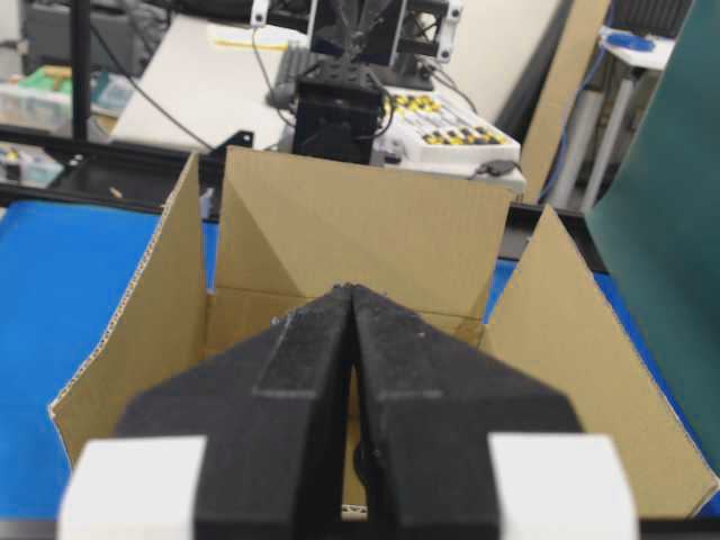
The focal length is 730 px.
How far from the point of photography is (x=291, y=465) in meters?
0.079

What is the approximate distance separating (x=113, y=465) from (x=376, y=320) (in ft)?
0.202

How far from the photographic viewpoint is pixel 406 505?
0.075 m

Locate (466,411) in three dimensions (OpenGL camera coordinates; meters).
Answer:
(0.014, -0.016, -0.091)

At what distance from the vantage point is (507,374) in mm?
104

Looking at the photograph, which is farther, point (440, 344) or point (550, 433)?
point (440, 344)

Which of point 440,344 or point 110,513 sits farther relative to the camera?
point 440,344

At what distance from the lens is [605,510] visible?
79 mm

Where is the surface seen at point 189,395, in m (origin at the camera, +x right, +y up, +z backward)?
(-0.022, -0.015, -0.098)

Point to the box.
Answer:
(360,236)

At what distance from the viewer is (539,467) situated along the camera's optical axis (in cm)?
8.0

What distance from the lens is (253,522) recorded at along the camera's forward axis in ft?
0.246

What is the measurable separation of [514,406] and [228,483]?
0.037 m

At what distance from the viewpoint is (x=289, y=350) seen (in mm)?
116

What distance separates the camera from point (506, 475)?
0.079m

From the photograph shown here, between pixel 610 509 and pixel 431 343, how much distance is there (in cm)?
4.3
